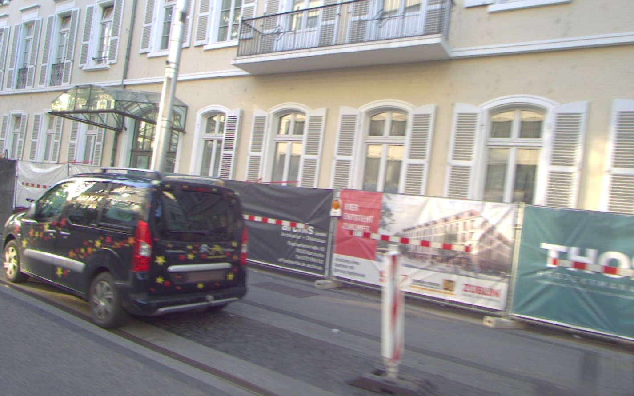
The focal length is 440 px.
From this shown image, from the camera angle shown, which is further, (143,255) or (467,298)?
(467,298)

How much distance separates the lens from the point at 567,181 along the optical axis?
7.47 metres

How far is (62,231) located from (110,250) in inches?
39.9

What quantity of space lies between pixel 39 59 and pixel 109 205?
17040mm

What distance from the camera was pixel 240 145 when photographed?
1186 cm

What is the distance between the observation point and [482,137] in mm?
8376

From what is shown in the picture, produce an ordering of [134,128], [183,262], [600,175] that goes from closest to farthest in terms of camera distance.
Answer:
[183,262]
[600,175]
[134,128]

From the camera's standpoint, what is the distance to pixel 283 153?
11.3 m

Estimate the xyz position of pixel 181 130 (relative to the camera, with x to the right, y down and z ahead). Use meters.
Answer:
(-3.93, -1.87, 12.96)

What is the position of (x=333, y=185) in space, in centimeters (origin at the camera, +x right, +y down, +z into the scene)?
(39, -27, 1006)

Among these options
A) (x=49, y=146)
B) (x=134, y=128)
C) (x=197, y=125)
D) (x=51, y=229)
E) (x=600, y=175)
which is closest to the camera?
(x=51, y=229)

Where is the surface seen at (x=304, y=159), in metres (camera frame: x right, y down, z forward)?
(-0.29, -0.88, 10.61)

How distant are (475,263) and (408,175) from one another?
7.70ft

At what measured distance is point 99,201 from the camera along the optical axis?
542 cm

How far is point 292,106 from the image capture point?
11052 millimetres

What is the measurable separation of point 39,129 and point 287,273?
1383 cm

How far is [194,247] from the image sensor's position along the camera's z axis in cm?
529

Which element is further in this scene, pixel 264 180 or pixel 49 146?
pixel 49 146

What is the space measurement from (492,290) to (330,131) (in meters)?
5.02

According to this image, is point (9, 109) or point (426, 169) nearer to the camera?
point (426, 169)

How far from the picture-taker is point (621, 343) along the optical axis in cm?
671

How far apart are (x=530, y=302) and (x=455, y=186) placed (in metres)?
2.53

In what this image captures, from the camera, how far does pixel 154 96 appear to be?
46.8 feet
